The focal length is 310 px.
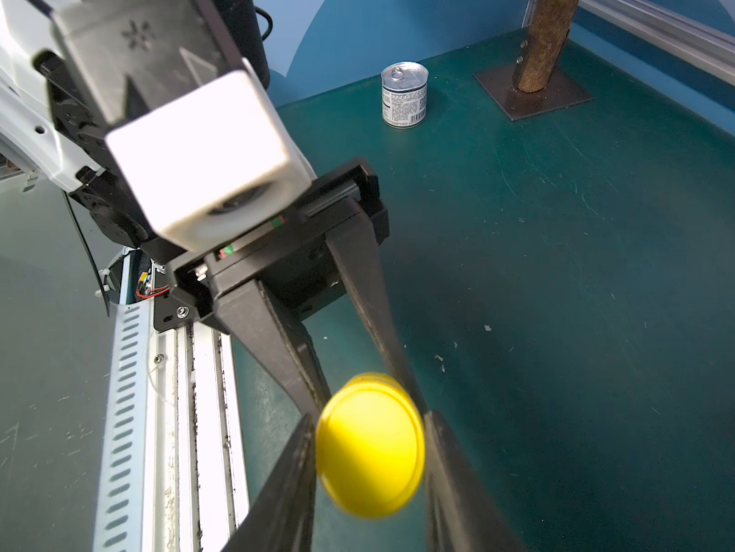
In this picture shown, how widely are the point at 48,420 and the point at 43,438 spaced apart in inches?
0.64

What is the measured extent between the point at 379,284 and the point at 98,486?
0.349 meters

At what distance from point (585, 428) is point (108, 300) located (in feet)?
1.771

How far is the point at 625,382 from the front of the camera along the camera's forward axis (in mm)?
295

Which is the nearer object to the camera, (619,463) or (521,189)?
(619,463)

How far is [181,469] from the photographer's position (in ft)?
0.970

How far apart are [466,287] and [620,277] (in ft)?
0.550

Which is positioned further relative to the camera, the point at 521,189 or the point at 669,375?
the point at 521,189

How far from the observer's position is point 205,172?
0.059m

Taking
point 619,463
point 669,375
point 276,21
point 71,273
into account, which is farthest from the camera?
point 276,21

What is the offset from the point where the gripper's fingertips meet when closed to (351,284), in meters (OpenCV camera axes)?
(-0.007, -0.042, 0.037)

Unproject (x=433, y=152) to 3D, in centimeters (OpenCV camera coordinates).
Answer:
(10.2, -17.9, 46.9)

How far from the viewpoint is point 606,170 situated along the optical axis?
1.377ft

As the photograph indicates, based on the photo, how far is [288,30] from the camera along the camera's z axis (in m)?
0.507

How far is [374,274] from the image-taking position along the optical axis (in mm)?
136

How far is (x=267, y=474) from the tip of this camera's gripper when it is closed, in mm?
242

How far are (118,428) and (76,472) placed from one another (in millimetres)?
42

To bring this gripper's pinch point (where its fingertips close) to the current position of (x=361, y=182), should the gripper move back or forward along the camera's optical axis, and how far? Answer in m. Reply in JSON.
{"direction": "forward", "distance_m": 0.058}

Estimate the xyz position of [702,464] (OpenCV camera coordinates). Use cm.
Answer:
(27.2, 14.2, 26.2)

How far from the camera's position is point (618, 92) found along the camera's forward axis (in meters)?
0.500

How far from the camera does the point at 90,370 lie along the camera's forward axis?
0.349 metres

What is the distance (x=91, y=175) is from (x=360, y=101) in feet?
1.412

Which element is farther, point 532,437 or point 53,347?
point 53,347

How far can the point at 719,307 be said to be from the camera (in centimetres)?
31.9

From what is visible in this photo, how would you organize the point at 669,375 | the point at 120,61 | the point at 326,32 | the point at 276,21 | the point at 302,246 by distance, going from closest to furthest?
the point at 120,61 < the point at 302,246 < the point at 669,375 < the point at 276,21 < the point at 326,32

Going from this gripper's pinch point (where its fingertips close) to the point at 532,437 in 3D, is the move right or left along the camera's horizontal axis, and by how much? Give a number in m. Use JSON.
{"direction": "right", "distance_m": 0.145}

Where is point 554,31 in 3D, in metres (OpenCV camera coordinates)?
(0.274, -0.335, 0.437)
